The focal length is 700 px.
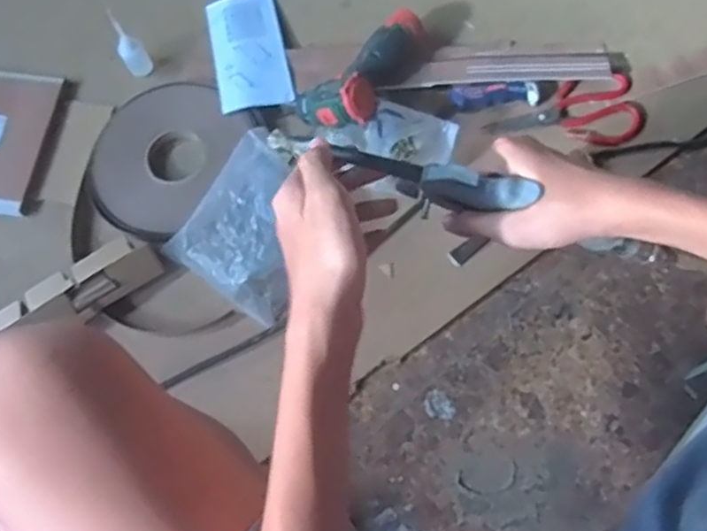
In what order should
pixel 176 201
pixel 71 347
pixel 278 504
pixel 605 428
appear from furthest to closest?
pixel 176 201
pixel 605 428
pixel 71 347
pixel 278 504

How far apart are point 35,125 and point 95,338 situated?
716 mm

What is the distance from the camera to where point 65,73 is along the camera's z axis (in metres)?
1.027

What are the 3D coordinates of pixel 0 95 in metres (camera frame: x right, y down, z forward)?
(-0.497, -0.242, 1.008)

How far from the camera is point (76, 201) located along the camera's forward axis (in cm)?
95.3

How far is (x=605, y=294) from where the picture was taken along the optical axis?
87.8 centimetres

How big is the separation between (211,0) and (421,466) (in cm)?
74.0

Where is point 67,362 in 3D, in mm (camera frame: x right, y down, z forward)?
(-143, 48, 362)

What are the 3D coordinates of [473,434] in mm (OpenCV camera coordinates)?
(147, 204, 841)

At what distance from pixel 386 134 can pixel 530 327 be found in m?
0.310

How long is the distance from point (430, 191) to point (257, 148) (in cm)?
48.2

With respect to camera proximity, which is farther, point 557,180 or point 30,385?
point 557,180

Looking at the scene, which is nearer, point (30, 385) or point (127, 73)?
point (30, 385)

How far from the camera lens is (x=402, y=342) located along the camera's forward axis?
87.7 centimetres

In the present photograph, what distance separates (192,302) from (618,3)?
28.82 inches

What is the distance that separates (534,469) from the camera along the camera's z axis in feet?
2.698

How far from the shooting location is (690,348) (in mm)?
860

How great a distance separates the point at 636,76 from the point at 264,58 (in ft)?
1.734

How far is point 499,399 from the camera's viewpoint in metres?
0.851

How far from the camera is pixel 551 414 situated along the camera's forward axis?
0.841 metres

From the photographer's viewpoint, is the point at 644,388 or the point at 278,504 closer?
the point at 278,504

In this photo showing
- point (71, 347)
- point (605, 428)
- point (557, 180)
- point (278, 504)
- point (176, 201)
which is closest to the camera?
point (278, 504)

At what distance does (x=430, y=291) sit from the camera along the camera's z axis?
2.926 feet
